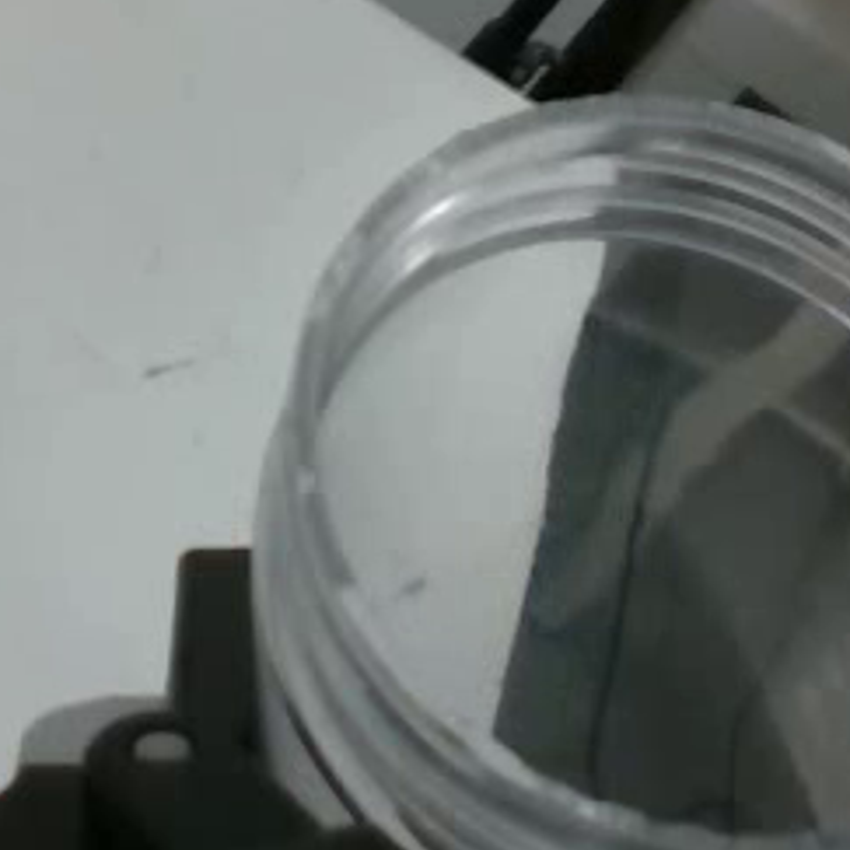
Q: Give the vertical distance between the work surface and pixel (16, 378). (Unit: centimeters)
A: 0.0cm
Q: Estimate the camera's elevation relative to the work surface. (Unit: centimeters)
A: 48.1cm
